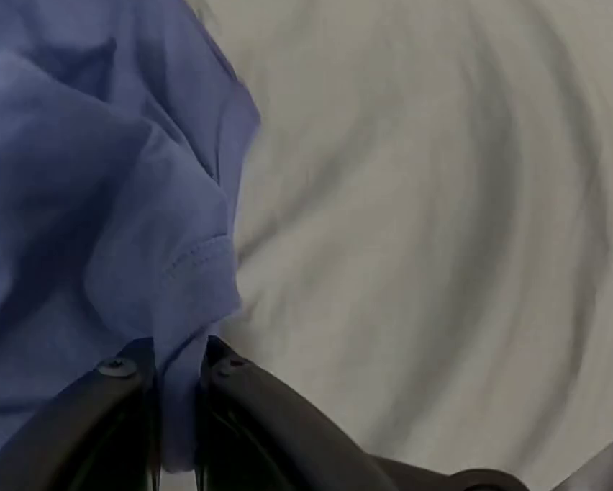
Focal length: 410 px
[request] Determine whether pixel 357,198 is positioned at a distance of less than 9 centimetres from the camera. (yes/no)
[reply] no
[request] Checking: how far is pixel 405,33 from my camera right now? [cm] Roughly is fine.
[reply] about 21 centimetres
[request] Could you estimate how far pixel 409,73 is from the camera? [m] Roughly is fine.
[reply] about 0.20 metres
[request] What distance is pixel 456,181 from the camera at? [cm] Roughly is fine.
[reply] about 18 centimetres
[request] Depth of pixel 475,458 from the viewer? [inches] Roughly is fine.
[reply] about 5 inches
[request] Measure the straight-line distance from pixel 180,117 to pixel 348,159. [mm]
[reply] about 77 millimetres
